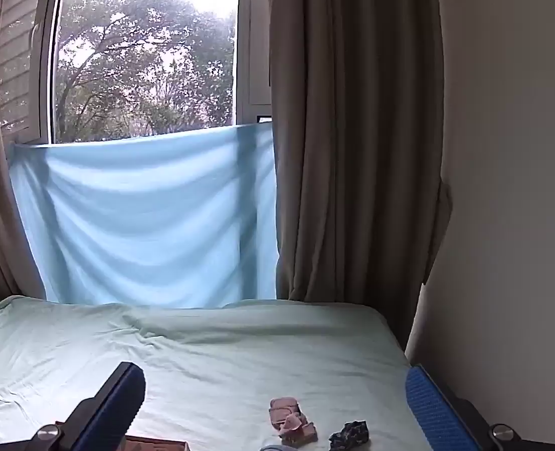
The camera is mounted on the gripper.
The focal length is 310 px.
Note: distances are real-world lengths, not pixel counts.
distance between point (162, 70) and point (256, 436):
127 centimetres
estimated depth of point (37, 273):
106 centimetres
point (162, 70) camera distance:
107 centimetres
point (184, 236) camera distance:
113 centimetres
camera proximity point (98, 74) vs point (204, 346):
point (204, 346)
point (256, 436) distance to camera:
53 centimetres
